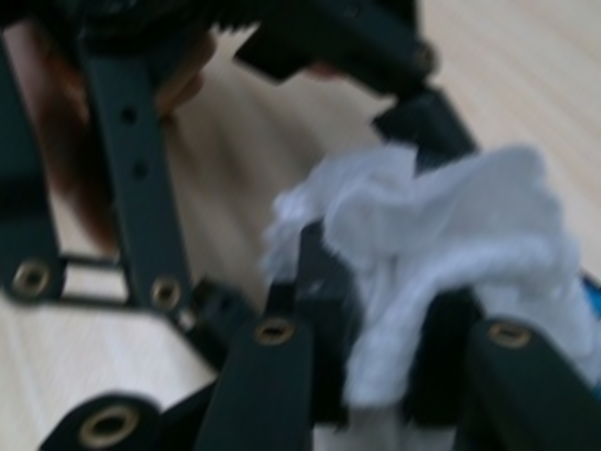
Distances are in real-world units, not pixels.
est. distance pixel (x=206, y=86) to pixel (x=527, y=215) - 154 mm
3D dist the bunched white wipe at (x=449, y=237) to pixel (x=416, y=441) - 36 mm
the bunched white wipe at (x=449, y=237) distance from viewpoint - 78 mm
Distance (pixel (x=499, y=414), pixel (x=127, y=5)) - 92 mm
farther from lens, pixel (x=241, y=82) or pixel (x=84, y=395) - pixel (x=241, y=82)
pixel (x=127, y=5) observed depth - 89 mm
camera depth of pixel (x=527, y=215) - 78 mm
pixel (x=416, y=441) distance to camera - 82 mm
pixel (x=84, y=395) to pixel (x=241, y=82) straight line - 130 mm
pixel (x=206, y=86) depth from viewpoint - 199 mm
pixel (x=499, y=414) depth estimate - 57 mm
